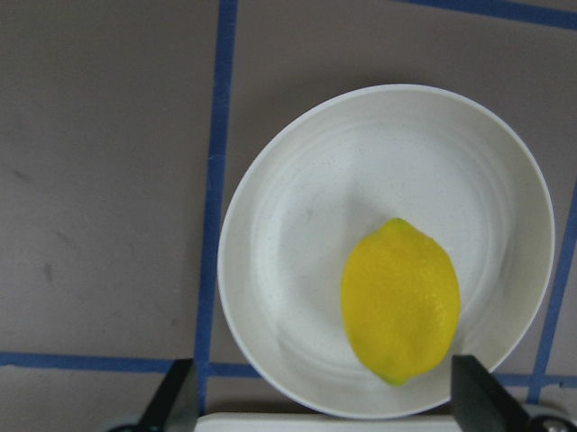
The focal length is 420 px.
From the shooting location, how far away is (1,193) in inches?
9.24

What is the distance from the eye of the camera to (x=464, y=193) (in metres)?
0.259

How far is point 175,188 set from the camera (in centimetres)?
24.4

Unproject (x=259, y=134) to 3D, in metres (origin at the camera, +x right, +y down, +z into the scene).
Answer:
(-0.018, -0.048, 0.242)

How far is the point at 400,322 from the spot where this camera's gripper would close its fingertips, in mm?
67

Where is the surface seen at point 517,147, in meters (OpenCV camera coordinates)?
(0.129, -0.040, 0.236)

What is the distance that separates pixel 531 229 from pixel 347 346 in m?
0.134

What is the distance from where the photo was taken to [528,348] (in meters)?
0.293

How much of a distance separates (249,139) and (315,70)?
5.4cm

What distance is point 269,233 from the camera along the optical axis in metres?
0.251

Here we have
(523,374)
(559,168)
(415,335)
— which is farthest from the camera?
(523,374)

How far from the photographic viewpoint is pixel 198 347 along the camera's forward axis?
0.875ft

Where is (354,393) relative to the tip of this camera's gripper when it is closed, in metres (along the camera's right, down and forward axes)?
(0.029, 0.054, 0.105)

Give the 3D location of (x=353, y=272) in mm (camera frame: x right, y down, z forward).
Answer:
(36, 31, 234)

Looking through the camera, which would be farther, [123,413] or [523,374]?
[523,374]

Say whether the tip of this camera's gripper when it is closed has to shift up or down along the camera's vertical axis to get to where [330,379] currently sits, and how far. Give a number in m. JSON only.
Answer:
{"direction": "down", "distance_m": 0.045}

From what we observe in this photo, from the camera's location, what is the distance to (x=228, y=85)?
0.235 meters

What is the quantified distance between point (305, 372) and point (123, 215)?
0.146 m

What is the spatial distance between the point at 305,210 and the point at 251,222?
0.033 m

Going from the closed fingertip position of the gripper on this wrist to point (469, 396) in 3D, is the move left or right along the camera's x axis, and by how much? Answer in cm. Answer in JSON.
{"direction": "right", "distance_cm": 4.4}

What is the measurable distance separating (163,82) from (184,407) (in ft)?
0.563

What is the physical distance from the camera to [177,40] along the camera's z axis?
0.227 metres

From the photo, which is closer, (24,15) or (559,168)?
(24,15)

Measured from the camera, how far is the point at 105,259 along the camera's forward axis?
0.816ft

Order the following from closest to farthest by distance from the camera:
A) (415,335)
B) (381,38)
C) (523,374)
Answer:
1. (415,335)
2. (381,38)
3. (523,374)

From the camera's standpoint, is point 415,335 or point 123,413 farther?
point 123,413
